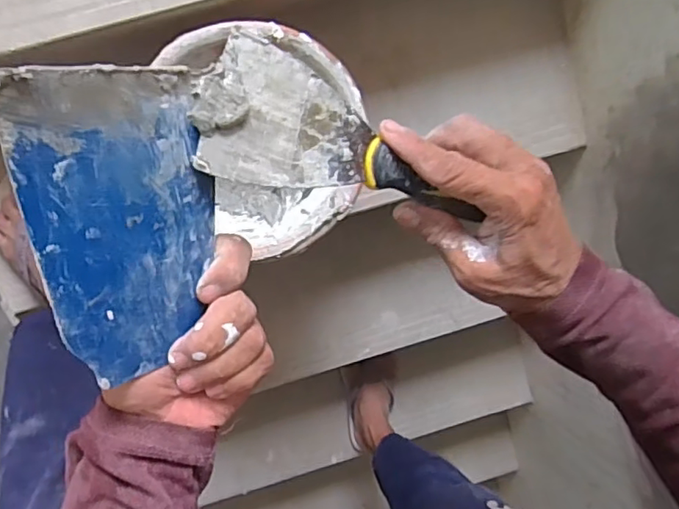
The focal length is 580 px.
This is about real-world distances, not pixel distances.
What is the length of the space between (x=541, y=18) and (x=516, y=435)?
3.493 feet

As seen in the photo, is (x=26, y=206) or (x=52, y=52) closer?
(x=26, y=206)

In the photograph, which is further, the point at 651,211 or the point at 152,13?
the point at 651,211

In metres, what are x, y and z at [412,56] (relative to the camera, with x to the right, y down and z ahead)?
(0.095, -0.264, 0.786)

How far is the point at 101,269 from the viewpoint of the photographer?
253 millimetres

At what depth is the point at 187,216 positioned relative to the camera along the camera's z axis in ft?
0.936

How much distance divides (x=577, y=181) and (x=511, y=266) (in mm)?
622

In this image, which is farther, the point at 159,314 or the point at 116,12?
the point at 116,12

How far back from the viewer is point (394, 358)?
3.930 feet

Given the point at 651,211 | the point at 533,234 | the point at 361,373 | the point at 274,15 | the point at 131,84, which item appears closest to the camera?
the point at 131,84

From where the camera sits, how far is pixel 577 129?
2.791 ft

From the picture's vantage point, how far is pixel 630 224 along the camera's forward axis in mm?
825

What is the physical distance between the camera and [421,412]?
1.300 m

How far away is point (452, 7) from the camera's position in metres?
0.750

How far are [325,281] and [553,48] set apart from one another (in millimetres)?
529

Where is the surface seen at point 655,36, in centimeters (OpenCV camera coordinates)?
(34.0, -23.8, 66.5)

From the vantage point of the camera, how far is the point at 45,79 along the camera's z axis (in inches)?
8.24

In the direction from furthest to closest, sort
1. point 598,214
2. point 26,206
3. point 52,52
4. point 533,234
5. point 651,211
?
point 598,214 > point 651,211 > point 52,52 > point 533,234 > point 26,206

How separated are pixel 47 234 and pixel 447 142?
216 millimetres

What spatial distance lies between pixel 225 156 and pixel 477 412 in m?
1.191

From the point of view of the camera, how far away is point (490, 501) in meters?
0.762

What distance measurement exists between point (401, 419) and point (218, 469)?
1.322ft

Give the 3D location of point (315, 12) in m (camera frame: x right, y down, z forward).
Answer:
(-0.031, -0.298, 0.710)
